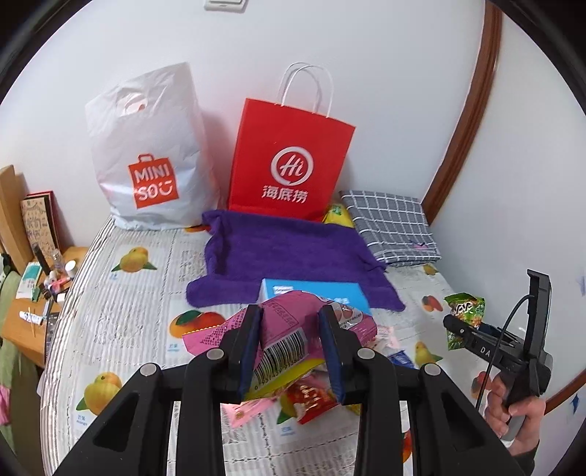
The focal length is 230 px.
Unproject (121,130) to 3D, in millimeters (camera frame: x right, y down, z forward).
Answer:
(-268, -198, 244)

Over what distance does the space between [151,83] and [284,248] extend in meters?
0.391

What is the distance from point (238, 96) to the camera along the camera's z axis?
0.390 metres

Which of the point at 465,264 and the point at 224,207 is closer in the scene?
the point at 224,207

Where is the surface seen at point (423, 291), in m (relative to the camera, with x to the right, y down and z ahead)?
(0.330, 0.091, 0.478)

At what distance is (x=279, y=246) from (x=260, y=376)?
1.232ft

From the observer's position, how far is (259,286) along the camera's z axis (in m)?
0.323

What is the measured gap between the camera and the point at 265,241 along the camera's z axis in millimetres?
461

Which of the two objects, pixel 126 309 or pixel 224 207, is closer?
pixel 126 309

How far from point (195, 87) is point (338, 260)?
1.617ft

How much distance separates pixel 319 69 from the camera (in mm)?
377

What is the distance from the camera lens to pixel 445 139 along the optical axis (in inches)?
22.05

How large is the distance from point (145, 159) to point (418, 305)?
2.004 ft

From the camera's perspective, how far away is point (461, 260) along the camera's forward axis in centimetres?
61.4

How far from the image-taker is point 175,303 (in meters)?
0.294

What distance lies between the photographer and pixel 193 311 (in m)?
0.293

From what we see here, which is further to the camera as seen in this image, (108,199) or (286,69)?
(286,69)
